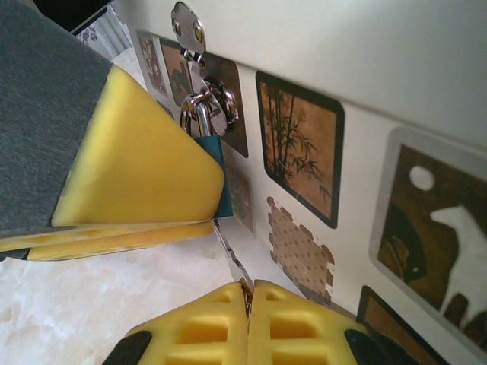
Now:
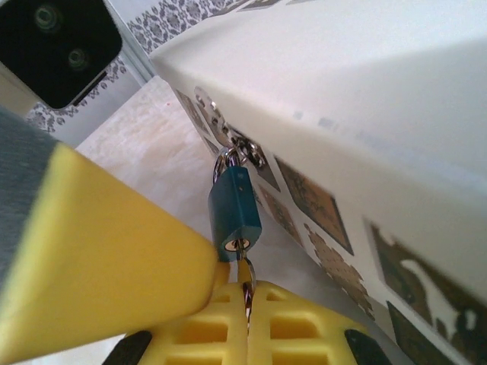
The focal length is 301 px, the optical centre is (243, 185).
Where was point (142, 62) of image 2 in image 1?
[115, 31]
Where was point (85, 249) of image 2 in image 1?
[188, 146]
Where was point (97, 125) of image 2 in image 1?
hidden
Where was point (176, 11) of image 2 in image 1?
out of view
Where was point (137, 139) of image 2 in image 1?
hidden
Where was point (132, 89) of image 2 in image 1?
hidden
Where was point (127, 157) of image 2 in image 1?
hidden
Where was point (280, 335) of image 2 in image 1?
on the gripper
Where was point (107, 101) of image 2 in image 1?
hidden
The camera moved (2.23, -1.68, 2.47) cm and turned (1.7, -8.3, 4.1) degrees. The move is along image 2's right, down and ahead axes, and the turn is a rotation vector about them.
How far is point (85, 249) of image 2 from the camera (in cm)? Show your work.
Match in image 1: (188, 146)
Lens distortion: small
Without the rotation = (188, 146) rotated by (-1.7, 8.3, -4.1) degrees = (230, 158)
Parallax in x = 230 − 85 = 145 px
Pixels from centre = 230 − 243 = -13 px
Depth = (focal length × move right − pixels from centre × move ahead) / parallax = (301 × 2.23 − (-13) × 2.47) / 145 = (671.23 − (-32.11)) / 145 = 703.34 / 145 = 4.9 cm
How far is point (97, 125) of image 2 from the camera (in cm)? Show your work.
Match in image 1: hidden, so can't triangulate
Depth by eye ≈ 63.1 cm
